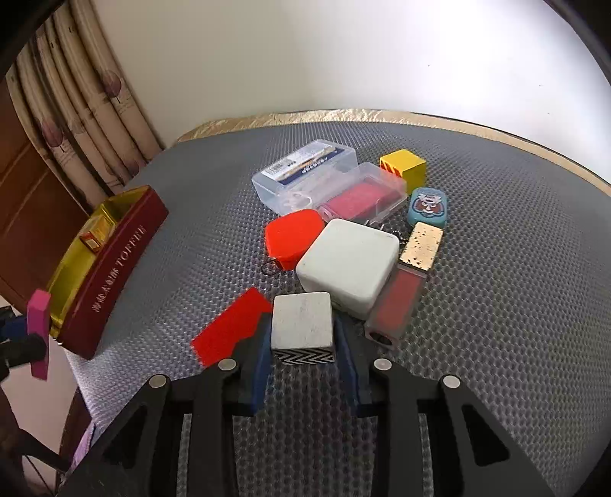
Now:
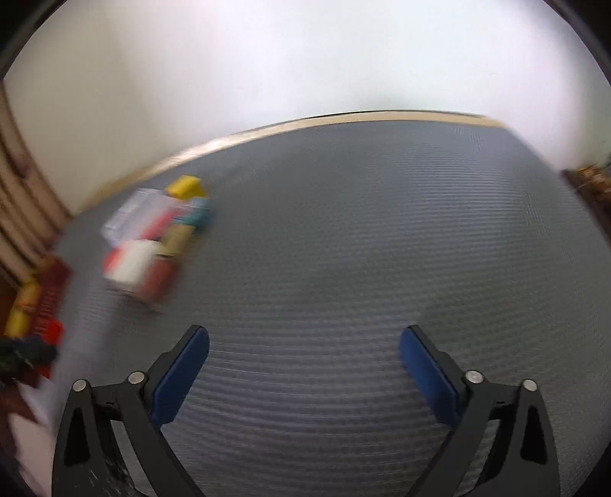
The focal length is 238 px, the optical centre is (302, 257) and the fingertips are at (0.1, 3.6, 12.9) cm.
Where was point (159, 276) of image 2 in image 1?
[413, 301]
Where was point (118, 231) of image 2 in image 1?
[280, 185]
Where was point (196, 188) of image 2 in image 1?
[420, 171]
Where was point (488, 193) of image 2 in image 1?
out of view
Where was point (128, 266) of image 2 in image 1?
[349, 266]
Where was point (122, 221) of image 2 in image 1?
[285, 172]
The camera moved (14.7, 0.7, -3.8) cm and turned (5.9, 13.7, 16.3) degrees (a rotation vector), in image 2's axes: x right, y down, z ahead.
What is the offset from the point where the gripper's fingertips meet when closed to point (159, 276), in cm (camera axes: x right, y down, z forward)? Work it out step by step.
Match in image 1: (413, 301)
Lens distortion: too large to triangulate
Depth ~ 16.8 cm
Right of the camera ~ -11.7 cm
Down from the camera ~ 1.5 cm
From the fingertips = (right, down, depth) - fingertips = (-11.7, 1.5, 16.8) - (0.1, 3.6, 12.9) = (-11.8, -2.1, 3.9) cm
Is that point where the fingertips would close? no
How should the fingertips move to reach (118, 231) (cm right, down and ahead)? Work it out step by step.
Match in image 1: (280, 185)
Lens distortion: too large to triangulate
Depth ~ 21.6 cm
Right of the camera ~ -21.7 cm
Down from the camera ~ -3.0 cm
From the fingertips = (right, down, depth) - fingertips = (-21.7, -3.0, 21.6) - (0.1, 3.6, 12.9) = (-21.8, -6.6, 8.7) cm
Is that point where the fingertips would close? no
